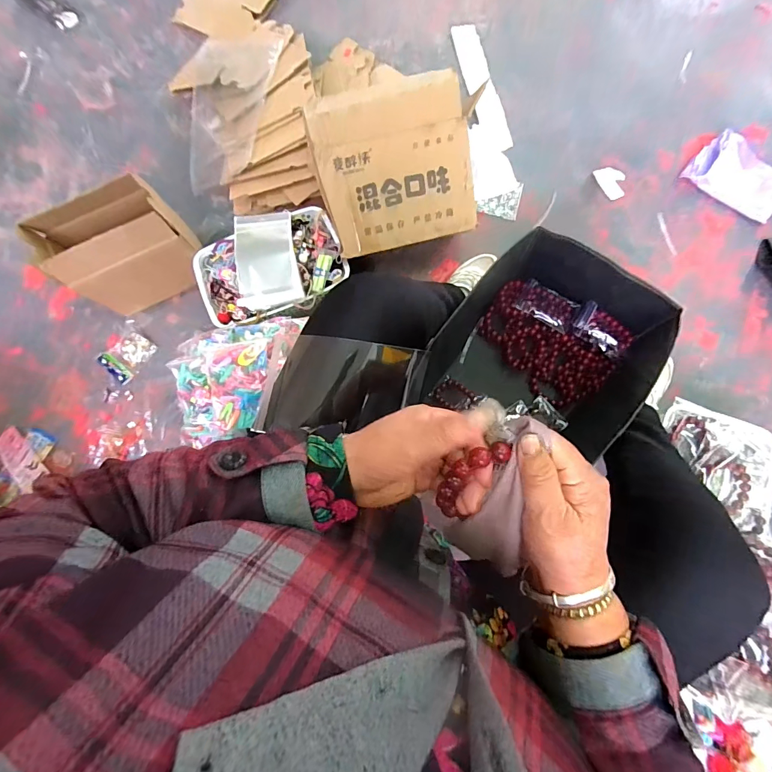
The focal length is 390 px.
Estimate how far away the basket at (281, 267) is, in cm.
77.4
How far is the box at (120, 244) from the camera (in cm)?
78.7
